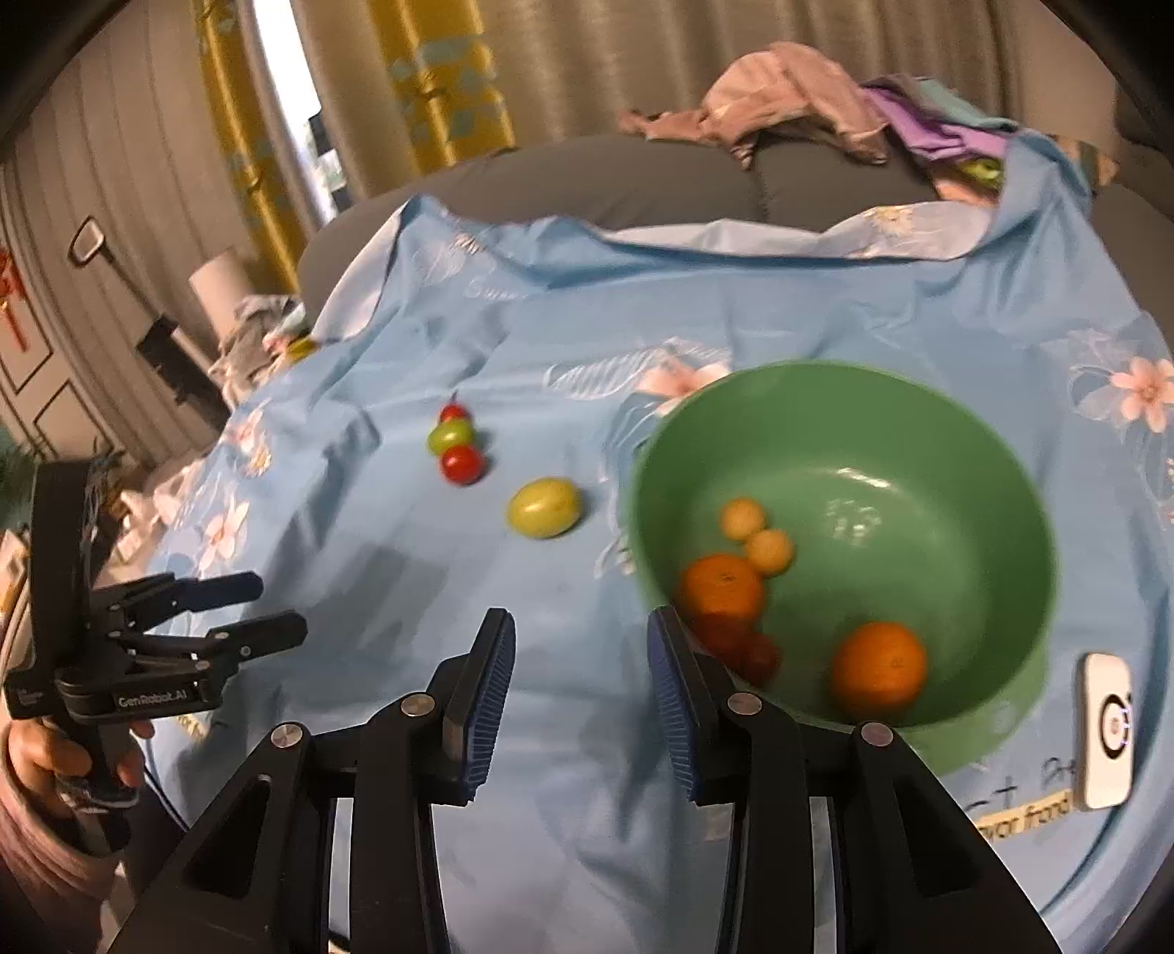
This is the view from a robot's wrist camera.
**The green bowl at pixel (910, 514) needs to end up where the green fruit at pixel (548, 505) is; how far left/right, up/down and forward/back should it go by the camera's axes? Round it.**
left 0.21 m, up 0.01 m, forward 0.05 m

**Is the green fruit at pixel (548, 505) narrow enough to fit between fingers that open to 0.02 m? True or false?**
false

